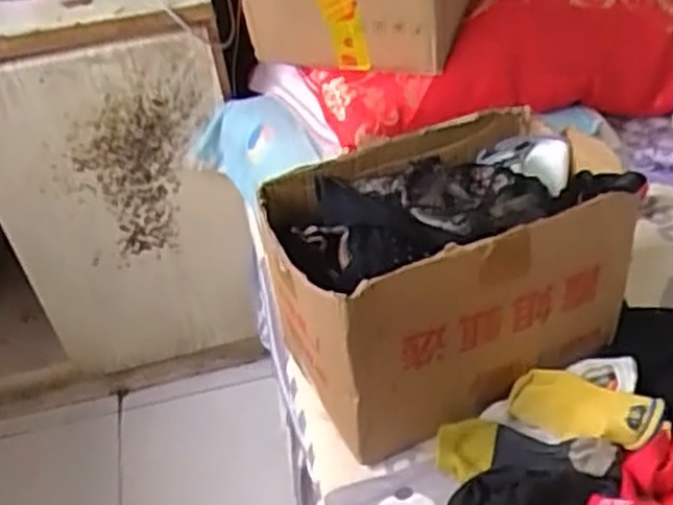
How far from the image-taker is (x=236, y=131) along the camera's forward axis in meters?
1.119

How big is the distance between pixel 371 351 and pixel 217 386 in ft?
2.580

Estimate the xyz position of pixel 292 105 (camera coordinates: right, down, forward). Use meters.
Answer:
(-0.059, -0.198, 1.091)

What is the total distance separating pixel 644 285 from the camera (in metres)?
0.905

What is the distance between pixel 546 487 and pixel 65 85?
0.788 meters

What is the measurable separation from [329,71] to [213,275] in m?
0.423

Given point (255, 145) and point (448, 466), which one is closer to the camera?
point (448, 466)

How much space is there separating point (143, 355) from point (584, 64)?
2.685ft

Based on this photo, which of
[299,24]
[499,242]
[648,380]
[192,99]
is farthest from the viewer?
[192,99]

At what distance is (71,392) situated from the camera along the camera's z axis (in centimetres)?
140.5

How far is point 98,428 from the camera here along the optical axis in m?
1.406

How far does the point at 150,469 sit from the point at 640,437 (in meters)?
0.944

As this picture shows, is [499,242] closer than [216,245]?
Yes

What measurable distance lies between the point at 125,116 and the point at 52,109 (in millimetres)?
93

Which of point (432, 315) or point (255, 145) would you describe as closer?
point (432, 315)

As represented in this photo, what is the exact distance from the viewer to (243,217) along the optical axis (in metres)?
1.197

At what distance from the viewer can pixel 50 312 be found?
1.259 meters

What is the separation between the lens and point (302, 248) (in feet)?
2.400

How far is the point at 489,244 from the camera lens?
0.659 m

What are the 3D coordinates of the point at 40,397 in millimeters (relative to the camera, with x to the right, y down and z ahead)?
(-509, 248, 1403)

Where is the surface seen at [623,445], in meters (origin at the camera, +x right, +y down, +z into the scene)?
(0.247, 0.165, 0.683)

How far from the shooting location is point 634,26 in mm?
1062

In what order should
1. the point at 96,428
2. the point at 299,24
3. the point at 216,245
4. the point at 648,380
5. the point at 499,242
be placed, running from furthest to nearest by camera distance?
the point at 96,428
the point at 216,245
the point at 299,24
the point at 648,380
the point at 499,242
